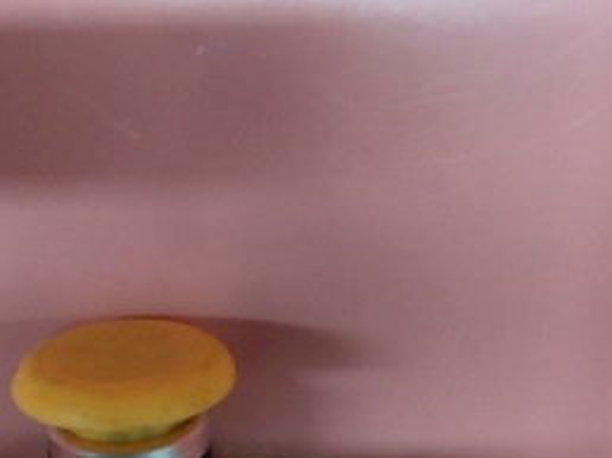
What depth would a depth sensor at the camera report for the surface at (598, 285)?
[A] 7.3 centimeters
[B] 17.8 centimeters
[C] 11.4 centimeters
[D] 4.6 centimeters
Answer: [B]
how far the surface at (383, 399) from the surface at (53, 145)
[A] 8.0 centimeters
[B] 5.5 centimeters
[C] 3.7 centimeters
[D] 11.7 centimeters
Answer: [A]
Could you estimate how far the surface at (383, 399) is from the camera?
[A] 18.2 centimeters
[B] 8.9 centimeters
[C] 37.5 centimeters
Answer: [A]
